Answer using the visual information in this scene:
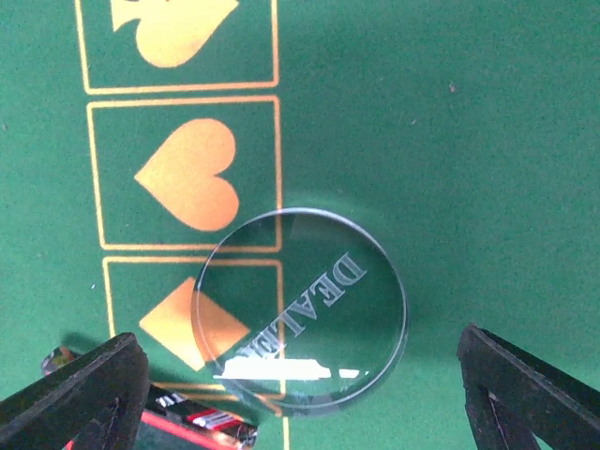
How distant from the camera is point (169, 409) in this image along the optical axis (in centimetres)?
10.9

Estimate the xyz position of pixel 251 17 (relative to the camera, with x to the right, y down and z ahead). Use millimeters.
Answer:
(-13, -54, 95)

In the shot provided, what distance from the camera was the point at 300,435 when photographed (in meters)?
0.114

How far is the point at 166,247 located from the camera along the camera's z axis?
0.107m

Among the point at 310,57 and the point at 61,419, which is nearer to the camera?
the point at 61,419

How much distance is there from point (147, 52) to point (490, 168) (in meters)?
0.097

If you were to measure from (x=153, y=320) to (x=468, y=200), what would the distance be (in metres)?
0.098

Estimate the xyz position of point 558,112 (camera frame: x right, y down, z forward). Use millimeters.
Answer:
(66, -29, 93)

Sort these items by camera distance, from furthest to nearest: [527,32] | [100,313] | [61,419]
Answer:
[100,313]
[527,32]
[61,419]

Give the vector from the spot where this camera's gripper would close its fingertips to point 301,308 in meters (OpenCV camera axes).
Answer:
(-0.001, -0.009, 0.011)

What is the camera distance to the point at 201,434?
0.106 m

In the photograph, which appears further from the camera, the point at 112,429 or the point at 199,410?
the point at 199,410

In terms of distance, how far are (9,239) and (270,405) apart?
9.4cm

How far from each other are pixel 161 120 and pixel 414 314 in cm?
9.0

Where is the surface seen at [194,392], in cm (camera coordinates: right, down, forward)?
(-3.4, 5.2, 11.4)

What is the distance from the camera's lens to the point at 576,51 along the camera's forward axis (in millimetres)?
91

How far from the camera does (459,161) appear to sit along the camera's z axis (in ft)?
0.319

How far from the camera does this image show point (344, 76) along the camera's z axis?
3.76 inches

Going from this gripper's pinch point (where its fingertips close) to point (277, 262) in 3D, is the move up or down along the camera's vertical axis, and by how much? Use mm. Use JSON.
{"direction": "up", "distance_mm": 23}

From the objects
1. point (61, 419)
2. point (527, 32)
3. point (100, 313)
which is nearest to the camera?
point (61, 419)

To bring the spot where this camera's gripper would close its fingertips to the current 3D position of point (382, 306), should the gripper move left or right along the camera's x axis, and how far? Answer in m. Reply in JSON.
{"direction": "right", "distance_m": 0.023}

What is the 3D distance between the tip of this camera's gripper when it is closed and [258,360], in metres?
0.021

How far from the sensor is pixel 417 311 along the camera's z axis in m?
0.105

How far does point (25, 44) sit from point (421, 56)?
0.351 ft

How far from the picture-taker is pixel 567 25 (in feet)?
0.295

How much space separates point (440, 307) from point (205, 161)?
0.255 feet
